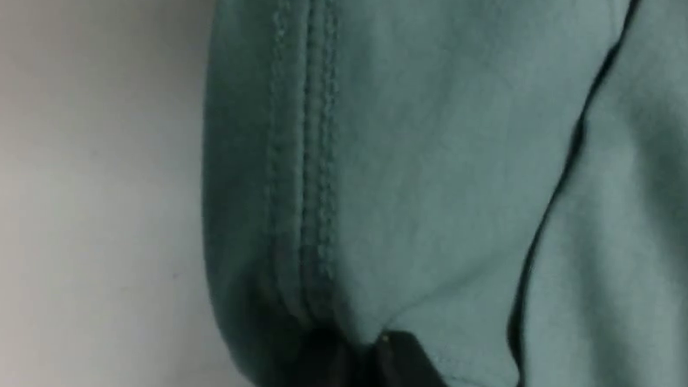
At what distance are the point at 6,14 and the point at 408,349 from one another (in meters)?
0.090

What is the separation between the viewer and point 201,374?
158mm

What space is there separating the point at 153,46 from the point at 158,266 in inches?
1.64

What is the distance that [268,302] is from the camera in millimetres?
111

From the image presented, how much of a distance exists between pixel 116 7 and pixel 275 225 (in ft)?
0.189

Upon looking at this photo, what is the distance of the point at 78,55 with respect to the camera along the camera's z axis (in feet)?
0.462

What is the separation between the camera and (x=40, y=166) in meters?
0.142

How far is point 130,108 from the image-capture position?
0.145m

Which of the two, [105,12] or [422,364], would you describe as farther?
[105,12]

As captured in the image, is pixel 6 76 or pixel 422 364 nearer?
pixel 422 364

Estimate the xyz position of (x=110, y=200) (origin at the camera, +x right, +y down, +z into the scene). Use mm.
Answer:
(-44, 1, 147)

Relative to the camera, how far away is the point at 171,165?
0.149 m

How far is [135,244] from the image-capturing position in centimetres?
15.0

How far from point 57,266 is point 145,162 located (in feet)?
0.082

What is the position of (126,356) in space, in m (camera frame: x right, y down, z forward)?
(-0.042, 0.032, 0.153)

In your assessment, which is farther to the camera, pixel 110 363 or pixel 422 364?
pixel 110 363

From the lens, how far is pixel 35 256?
145 mm

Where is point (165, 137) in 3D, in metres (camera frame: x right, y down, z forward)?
(-0.034, -0.011, 0.148)

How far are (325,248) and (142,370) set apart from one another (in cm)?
6.4

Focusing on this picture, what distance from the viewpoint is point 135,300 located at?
0.151 m

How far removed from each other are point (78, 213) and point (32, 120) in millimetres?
19
